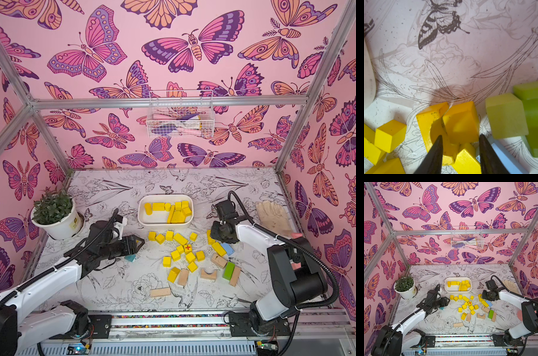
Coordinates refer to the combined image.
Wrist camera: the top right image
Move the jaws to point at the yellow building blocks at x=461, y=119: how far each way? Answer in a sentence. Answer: It needs 0.0 cm left and 2.0 cm up.
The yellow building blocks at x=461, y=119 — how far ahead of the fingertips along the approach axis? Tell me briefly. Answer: 0.7 cm in the pointing direction.
